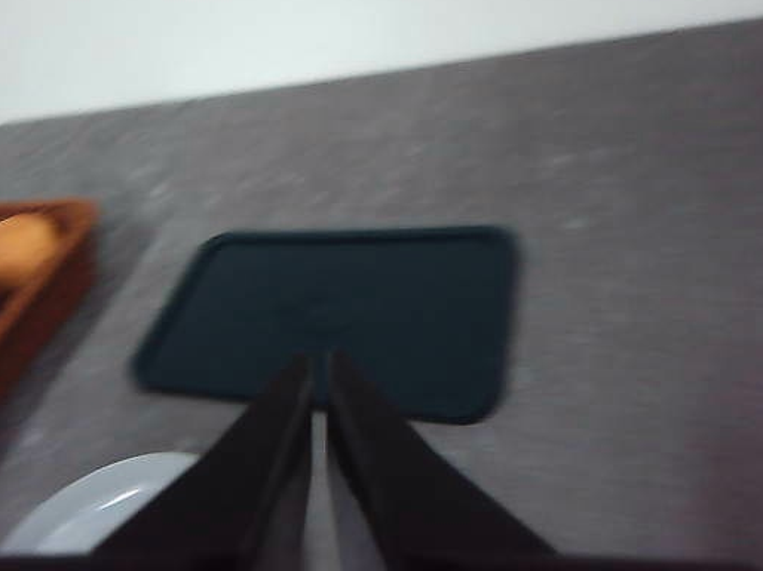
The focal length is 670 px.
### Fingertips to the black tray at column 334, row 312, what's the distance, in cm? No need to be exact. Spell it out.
thirty-five centimetres

